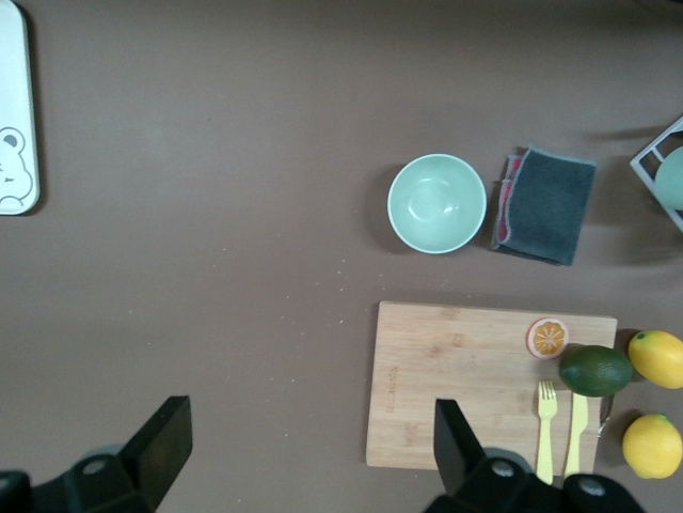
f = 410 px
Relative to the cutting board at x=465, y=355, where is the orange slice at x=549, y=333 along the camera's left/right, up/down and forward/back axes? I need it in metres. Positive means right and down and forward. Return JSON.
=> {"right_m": 0.112, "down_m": -0.030, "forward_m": -0.006}
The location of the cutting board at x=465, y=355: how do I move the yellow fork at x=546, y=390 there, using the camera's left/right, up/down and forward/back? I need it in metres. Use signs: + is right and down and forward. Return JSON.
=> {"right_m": -0.113, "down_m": -0.050, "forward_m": -0.001}
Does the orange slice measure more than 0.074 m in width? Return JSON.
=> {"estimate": false}
